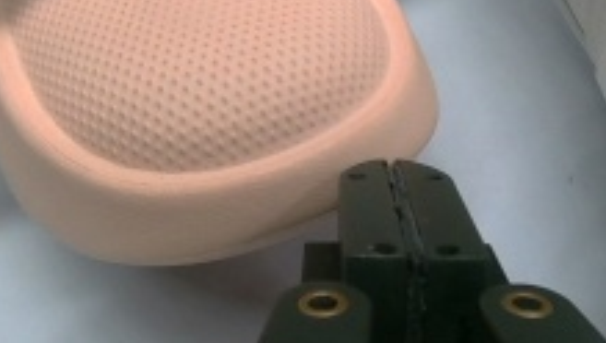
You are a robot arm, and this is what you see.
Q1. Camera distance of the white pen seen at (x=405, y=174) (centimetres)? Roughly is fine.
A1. no white pen in this image

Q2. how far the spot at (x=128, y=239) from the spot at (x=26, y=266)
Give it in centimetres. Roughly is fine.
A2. 4 cm

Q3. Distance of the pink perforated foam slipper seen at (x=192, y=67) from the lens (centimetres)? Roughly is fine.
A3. 12 cm

